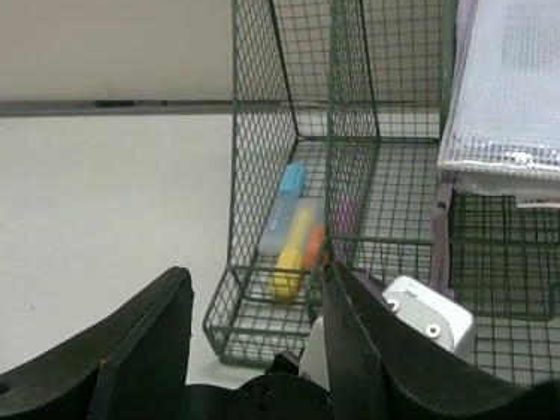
Report fingertip-to-yellow marker at (285, 284) range.
1: 766 mm
2: 352 mm
2
